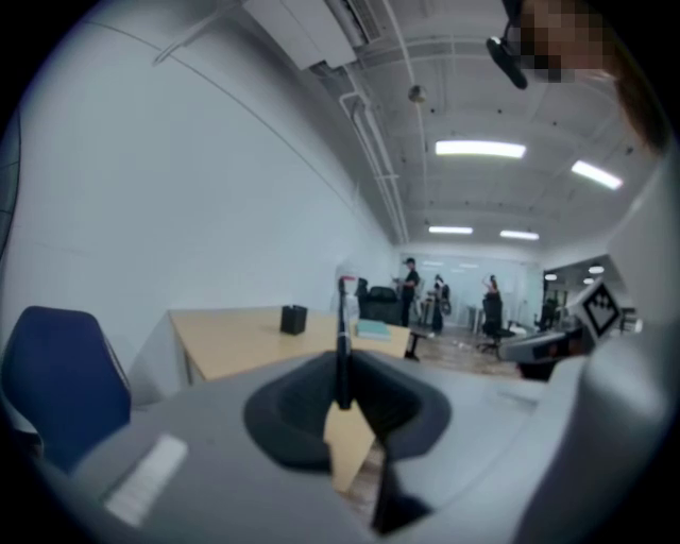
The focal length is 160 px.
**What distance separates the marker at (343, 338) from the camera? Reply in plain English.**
0.12 m, roughly.

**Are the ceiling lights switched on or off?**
The ceiling lights are switched on.

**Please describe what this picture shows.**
A wide-angle view of an office shows a dark gripper holding a slender dark object in front of a light wooden table with a black container on it, with chairs and people in the background.

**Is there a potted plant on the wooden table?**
No, there is not.

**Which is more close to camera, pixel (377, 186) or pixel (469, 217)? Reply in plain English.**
Pixel (377, 186) is the nearer one.

